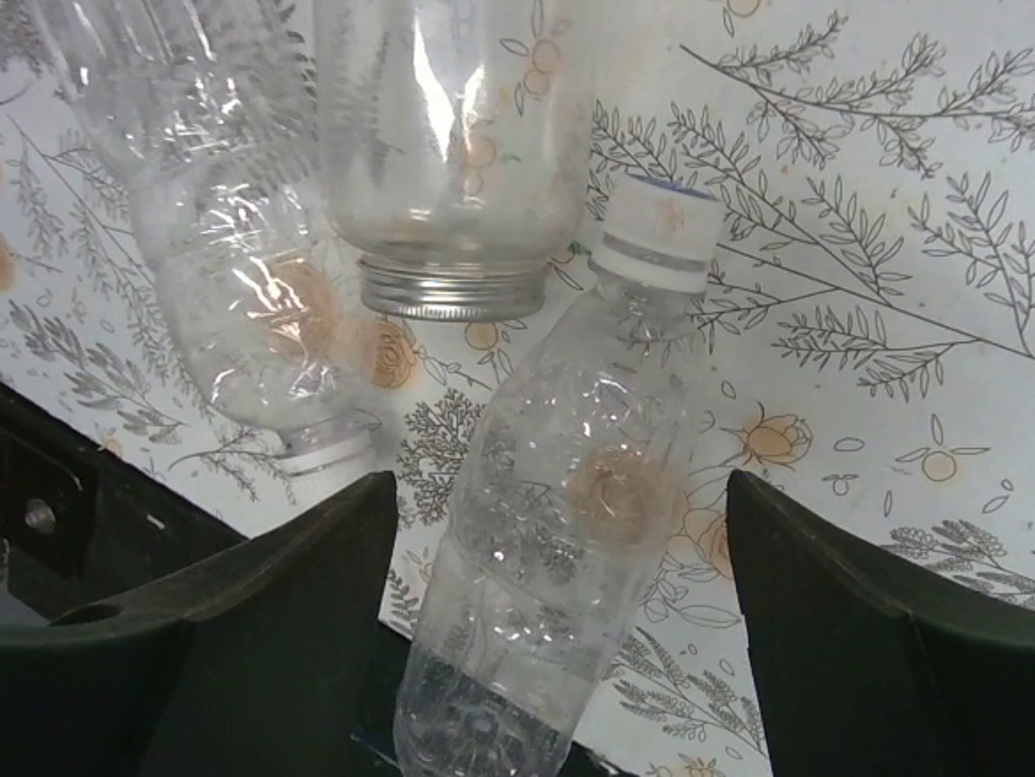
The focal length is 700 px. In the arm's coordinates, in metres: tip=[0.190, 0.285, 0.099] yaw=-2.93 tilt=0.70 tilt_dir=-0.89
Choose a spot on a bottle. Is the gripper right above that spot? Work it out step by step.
Bottle: at (453, 73)
Going straight down, the gripper lands at: (656, 396)
Offset right in the picture ≈ -0.044 m
Offset up in the picture ≈ 0.091 m
Picture right, in the arm's axes = (cos(yaw), sin(yaw)) = (cos(-2.93), sin(-2.93)) = (-0.978, -0.210)
Picture up, in the arm's axes = (-sin(yaw), cos(yaw)) = (0.210, -0.978)
Move = offset right × picture right + offset up × picture up = -0.044 × (-0.978, -0.210) + 0.091 × (0.210, -0.978) = (0.062, -0.080) m
Goal = tip + move = (0.190, 0.285) + (0.062, -0.080) = (0.252, 0.205) m
Distance to move = √(0.062² + (-0.080)²) = 0.101 m
Lined up (within 0.02 m)? 0.101 ≥ 0.02, so no
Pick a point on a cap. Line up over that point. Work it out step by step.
Cap: at (662, 225)
Going straight down, the gripper lands at: (656, 396)
Offset right in the picture ≈ 0.011 m
Offset up in the picture ≈ 0.054 m
Picture right, in the arm's axes = (cos(yaw), sin(yaw)) = (cos(-2.93), sin(-2.93)) = (-0.978, -0.210)
Picture up, in the arm's axes = (-sin(yaw), cos(yaw)) = (0.210, -0.978)
Move = offset right × picture right + offset up × picture up = 0.011 × (-0.978, -0.210) + 0.054 × (0.210, -0.978) = (0.001, -0.055) m
Goal = tip + move = (0.190, 0.285) + (0.001, -0.055) = (0.191, 0.230) m
Distance to move = √(0.001² + (-0.055)²) = 0.055 m
Lined up before the move (within 0.02 m)? 0.055 ≥ 0.02, so no
